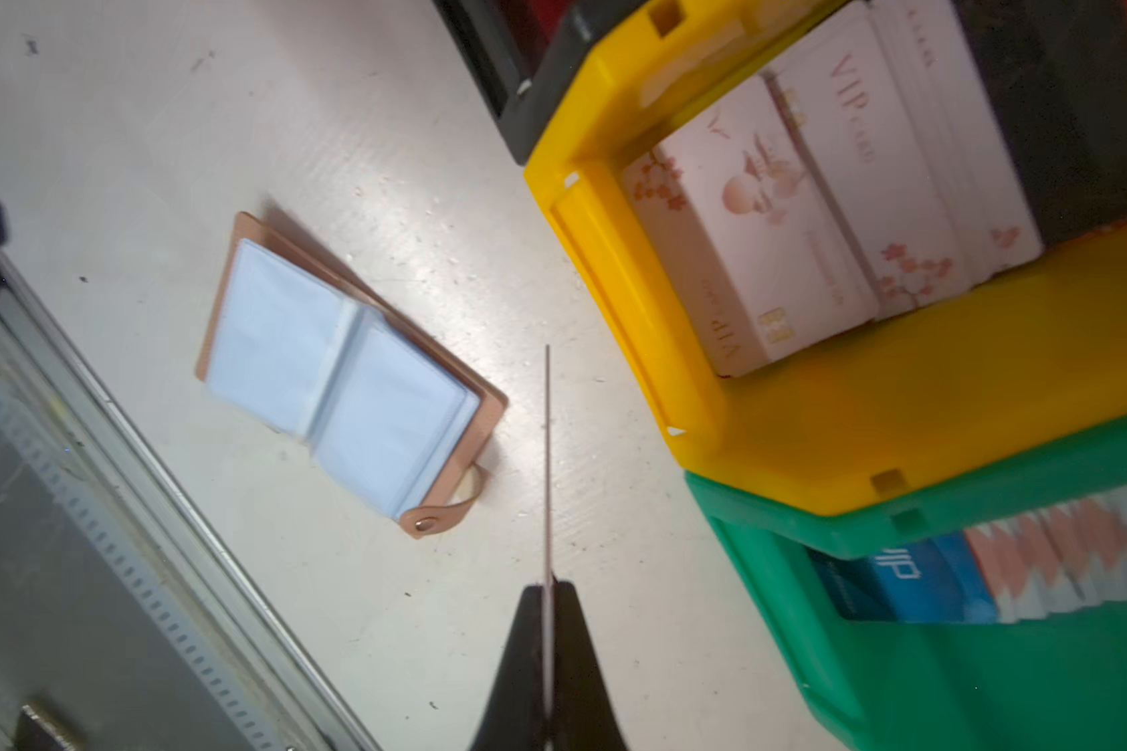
- I need the image direction: is the yellow bin near (1081, 340) up or down from the white credit card near (836, 83) in this shot? Return JSON.
- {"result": "down"}
- Which horizontal direction does the yellow bin near (1081, 340) take toward the white credit card near (836, 83) in this image, right or left? Return JSON.
- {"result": "left"}
